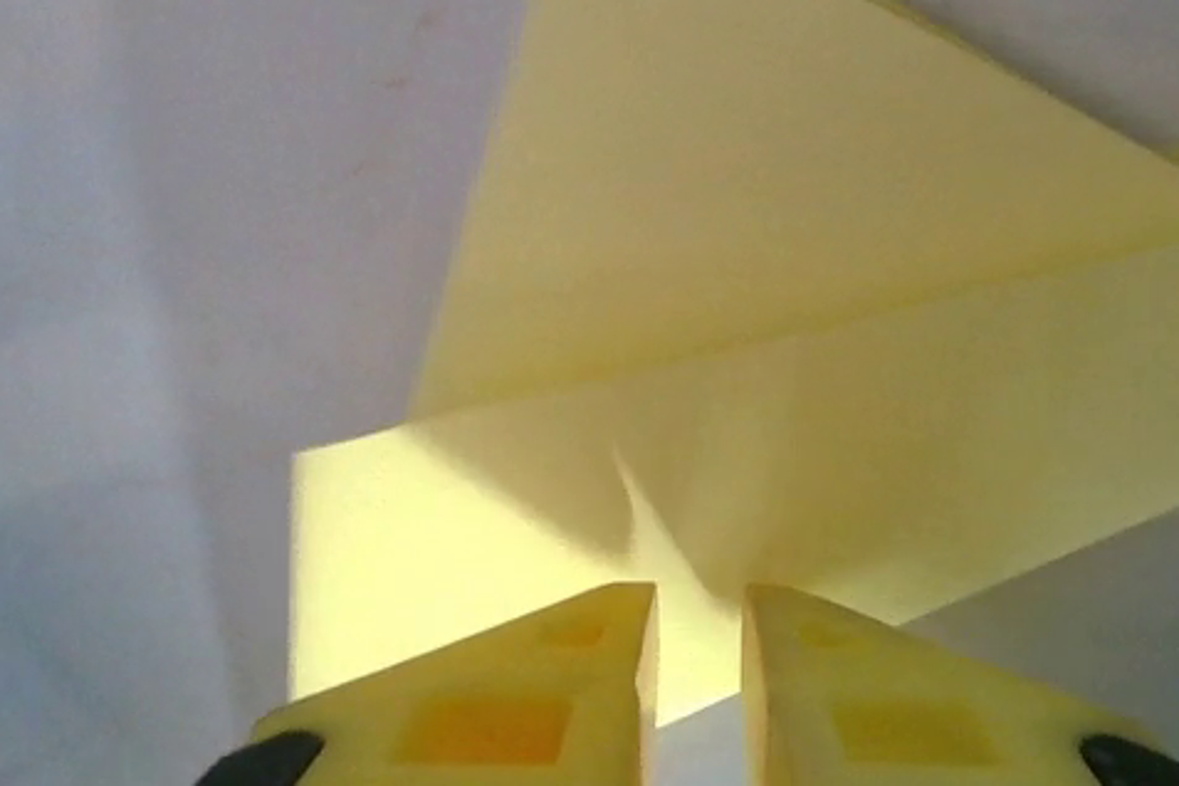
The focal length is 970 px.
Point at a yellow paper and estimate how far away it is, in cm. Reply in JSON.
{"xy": [886, 465], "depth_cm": 9.2}
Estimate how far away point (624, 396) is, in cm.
10.8
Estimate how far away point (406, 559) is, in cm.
13.6
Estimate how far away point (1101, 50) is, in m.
0.074
